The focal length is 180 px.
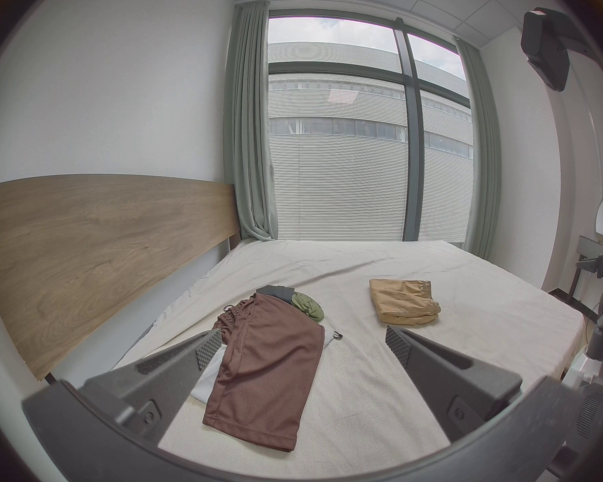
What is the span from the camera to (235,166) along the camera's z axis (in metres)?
1.236

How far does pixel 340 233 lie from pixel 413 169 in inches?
37.11

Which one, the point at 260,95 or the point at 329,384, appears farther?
the point at 260,95

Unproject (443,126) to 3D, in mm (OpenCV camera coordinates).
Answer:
(1451, -1167, 1281)

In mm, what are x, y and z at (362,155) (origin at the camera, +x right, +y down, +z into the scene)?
(555, -777, 1446)

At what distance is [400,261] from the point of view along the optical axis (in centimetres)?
100.6

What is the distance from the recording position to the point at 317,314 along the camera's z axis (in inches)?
21.39

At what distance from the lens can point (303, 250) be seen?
1.236m

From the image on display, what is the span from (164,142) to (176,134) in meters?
0.108

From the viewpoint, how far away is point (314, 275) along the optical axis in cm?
83.4

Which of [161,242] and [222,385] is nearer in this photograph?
[222,385]

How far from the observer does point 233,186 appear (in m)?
1.331

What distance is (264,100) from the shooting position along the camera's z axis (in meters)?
1.152

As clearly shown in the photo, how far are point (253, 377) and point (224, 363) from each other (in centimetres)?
6.8

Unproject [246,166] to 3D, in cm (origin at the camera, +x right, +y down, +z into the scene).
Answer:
(-41.6, -57.5, 124.8)

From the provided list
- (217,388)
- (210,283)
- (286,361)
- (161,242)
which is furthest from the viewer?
(210,283)

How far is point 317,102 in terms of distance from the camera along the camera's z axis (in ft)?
4.325

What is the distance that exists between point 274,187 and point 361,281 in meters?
1.077

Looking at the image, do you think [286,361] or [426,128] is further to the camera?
[426,128]

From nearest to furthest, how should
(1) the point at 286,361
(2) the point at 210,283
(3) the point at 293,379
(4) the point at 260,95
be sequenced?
(3) the point at 293,379 → (1) the point at 286,361 → (2) the point at 210,283 → (4) the point at 260,95

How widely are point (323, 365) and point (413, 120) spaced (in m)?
1.995

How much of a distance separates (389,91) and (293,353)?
2163mm

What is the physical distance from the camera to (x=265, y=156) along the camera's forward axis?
1272mm
